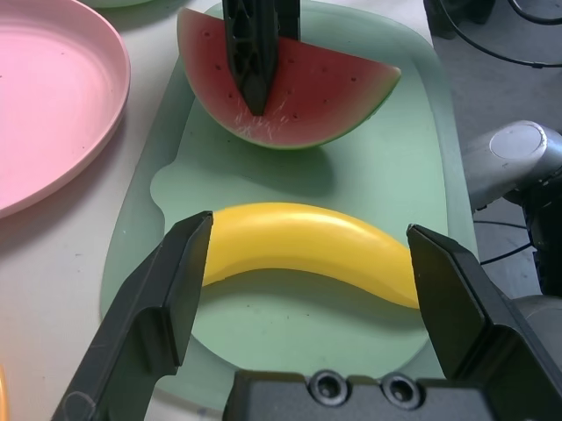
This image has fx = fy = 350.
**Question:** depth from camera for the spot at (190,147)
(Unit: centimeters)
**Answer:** About 23.5cm.

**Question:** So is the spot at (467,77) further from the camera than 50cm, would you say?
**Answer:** Yes

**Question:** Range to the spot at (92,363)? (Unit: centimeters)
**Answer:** Maybe 6.7cm.

